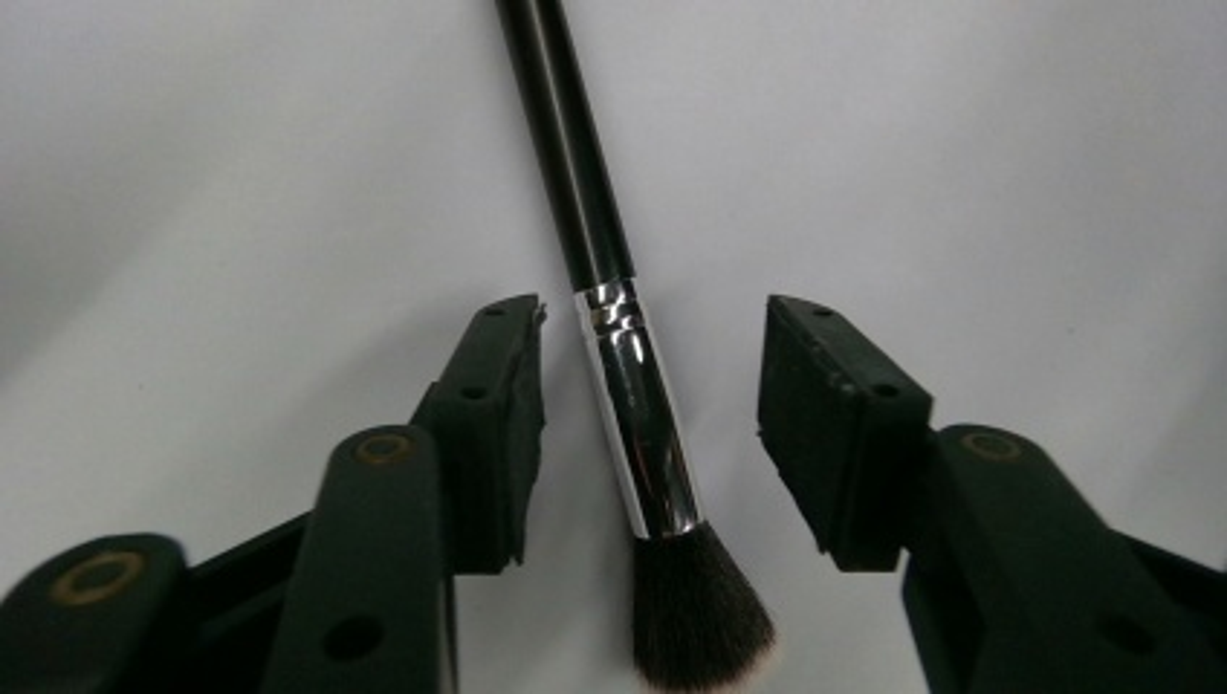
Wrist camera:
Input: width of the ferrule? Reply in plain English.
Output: Side to side, the width of the ferrule is about 0.012 meters.
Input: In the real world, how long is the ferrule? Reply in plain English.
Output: The estimated length of the ferrule is 0.046 meters.
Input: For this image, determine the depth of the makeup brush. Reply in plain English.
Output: The distance between the lens and the makeup brush is 0.107 meters.
